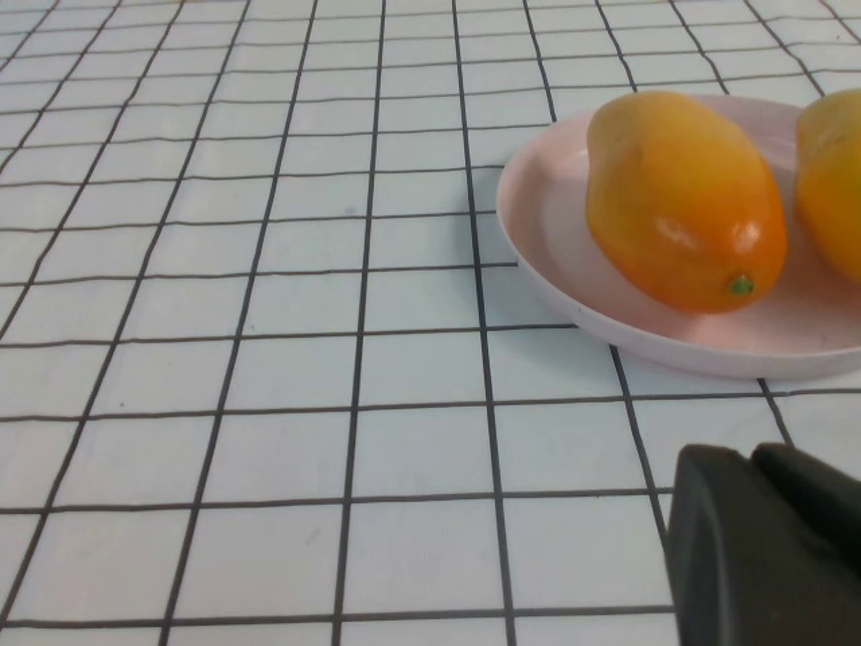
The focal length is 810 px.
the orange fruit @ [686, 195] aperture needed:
70 mm
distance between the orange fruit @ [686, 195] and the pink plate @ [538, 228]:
88 mm
